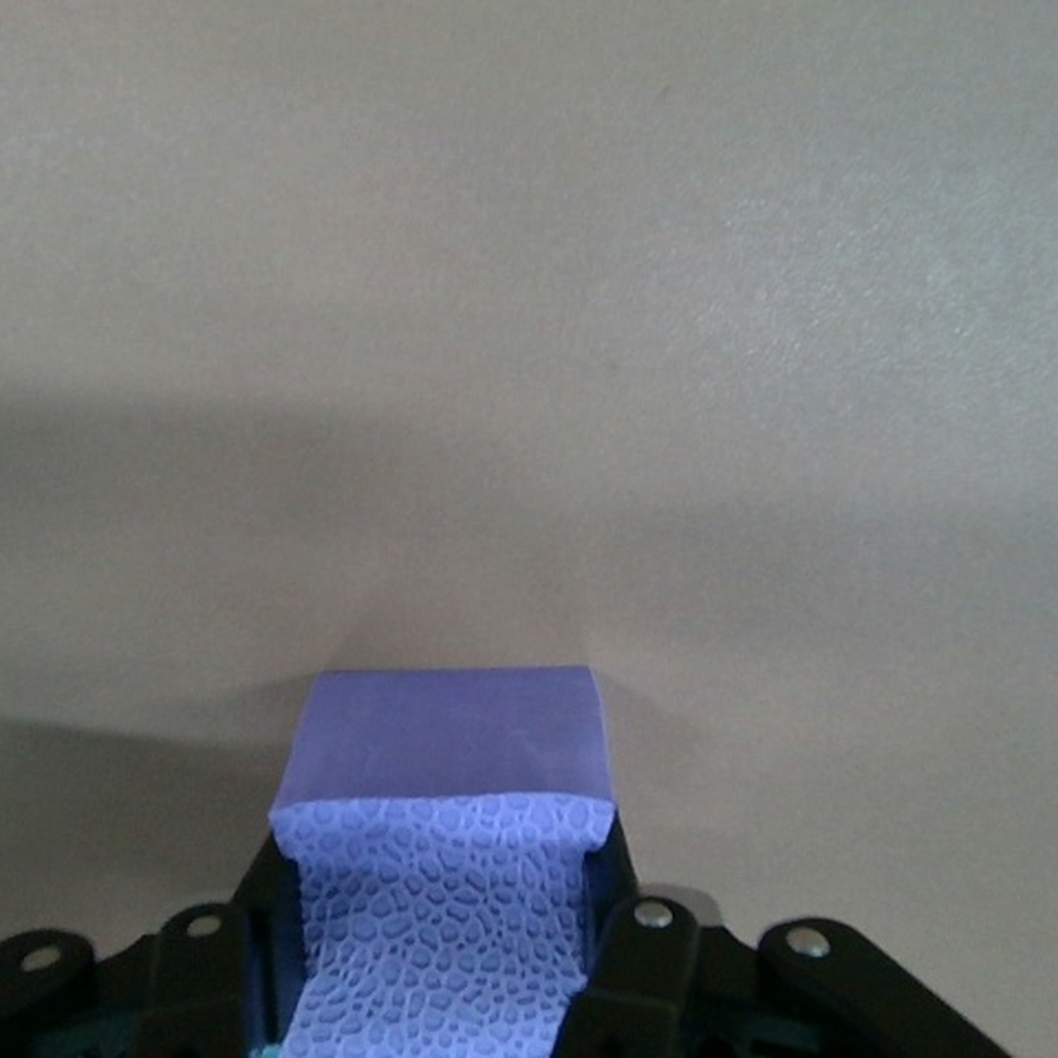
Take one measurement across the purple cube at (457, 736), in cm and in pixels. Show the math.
Physical size ≈ 5.8 cm
Opposite edges: (294, 741), (605, 733)
Apparent size = √((605 − 294)² + (741 − 733)²) = 311 px
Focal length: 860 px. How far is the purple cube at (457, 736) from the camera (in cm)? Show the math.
Distance = focal length × physical size ÷ apparent size = 860 × 5.8 ÷ 311 = 16.0 cm
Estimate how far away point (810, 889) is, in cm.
20.1
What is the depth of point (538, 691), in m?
0.18
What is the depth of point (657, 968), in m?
0.10
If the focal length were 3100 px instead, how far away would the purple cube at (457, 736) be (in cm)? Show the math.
Distance = focal length × physical size ÷ apparent size = 3100 × 5.8 ÷ 311 = 57.8 cm
